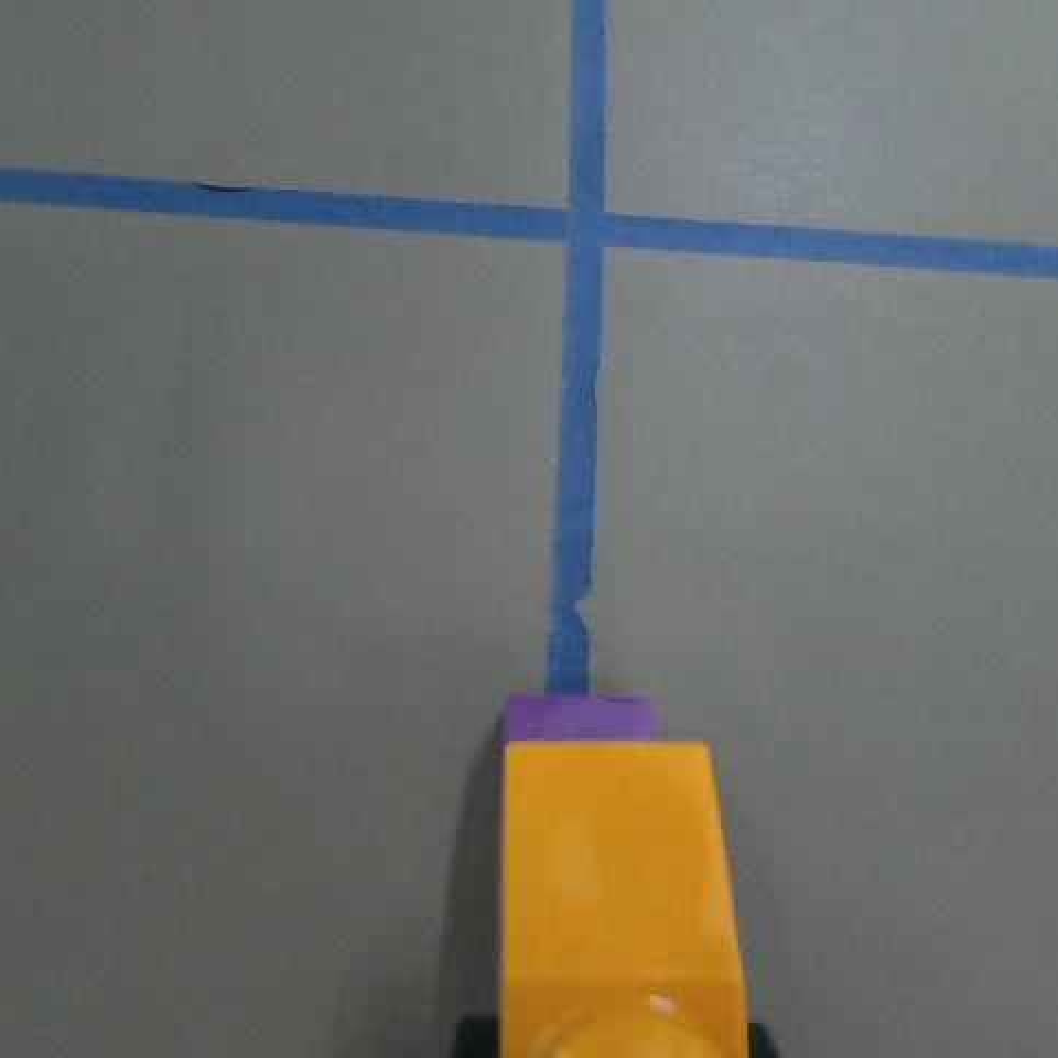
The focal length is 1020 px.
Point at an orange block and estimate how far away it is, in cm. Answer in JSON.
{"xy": [622, 964], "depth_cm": 15.0}
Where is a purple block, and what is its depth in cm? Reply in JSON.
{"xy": [534, 717], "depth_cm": 21.0}
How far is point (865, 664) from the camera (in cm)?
24.1
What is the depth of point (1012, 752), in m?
0.237
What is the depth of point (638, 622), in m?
0.240
